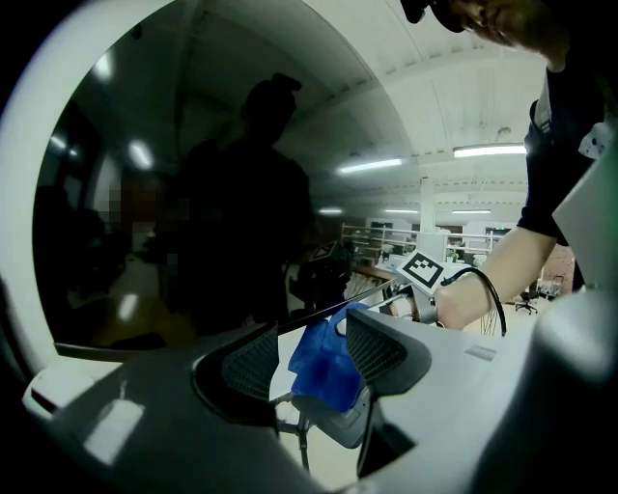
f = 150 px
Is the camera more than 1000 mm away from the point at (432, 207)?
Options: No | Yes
Yes
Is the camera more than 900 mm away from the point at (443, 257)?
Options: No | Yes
Yes
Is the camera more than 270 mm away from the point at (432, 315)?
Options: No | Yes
No
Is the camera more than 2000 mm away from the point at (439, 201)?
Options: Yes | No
Yes
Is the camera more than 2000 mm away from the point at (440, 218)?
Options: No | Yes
Yes
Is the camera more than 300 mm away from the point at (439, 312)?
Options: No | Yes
No
